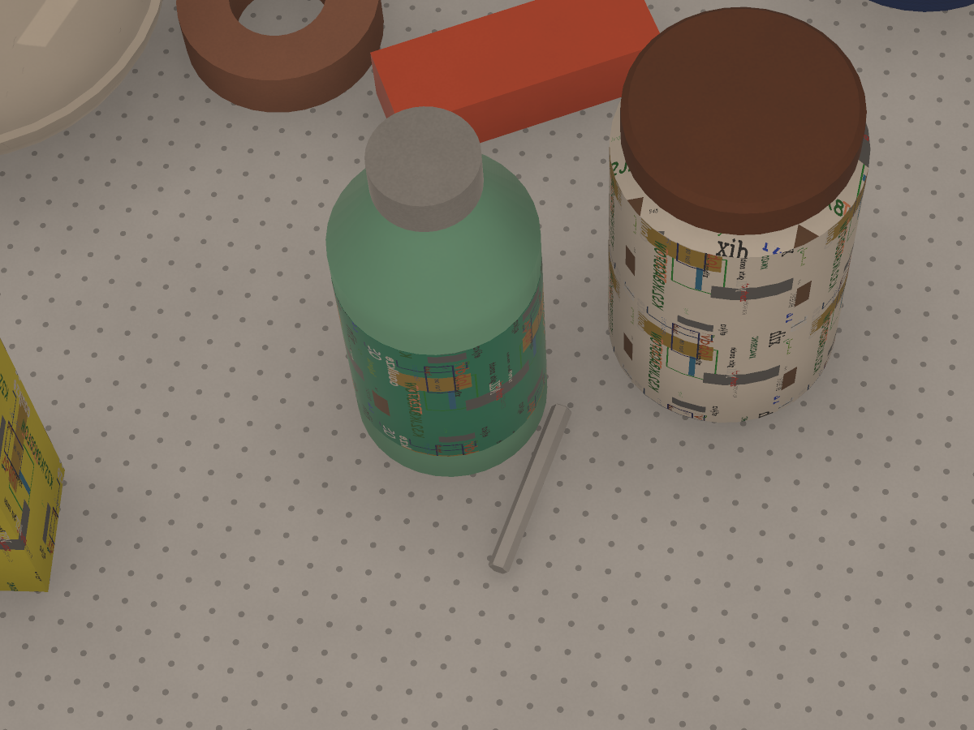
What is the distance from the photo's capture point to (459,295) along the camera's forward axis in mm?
623

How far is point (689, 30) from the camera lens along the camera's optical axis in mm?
628

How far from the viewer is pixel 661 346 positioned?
679 mm

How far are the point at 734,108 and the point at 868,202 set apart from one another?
14.4 centimetres

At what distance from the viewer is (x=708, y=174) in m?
0.608

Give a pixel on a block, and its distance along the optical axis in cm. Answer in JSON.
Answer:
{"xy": [518, 63], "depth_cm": 74.9}

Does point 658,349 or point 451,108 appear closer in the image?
point 658,349

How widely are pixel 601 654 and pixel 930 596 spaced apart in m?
0.098

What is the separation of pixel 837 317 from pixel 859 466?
0.048 meters

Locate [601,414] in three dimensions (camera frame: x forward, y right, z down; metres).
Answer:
(0.719, 0.035, 0.015)

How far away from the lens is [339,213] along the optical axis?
637mm

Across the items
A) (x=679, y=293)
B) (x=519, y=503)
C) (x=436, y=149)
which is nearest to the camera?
(x=436, y=149)

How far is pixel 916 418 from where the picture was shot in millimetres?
714

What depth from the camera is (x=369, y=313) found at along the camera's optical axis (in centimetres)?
63.0

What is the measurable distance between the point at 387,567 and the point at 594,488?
0.218 feet

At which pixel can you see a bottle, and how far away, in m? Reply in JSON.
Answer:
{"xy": [440, 297], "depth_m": 0.622}

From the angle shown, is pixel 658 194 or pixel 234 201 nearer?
pixel 658 194

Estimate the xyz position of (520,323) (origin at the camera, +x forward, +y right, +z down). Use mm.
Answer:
(647, 9, -11)

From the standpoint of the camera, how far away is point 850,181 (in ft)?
2.049
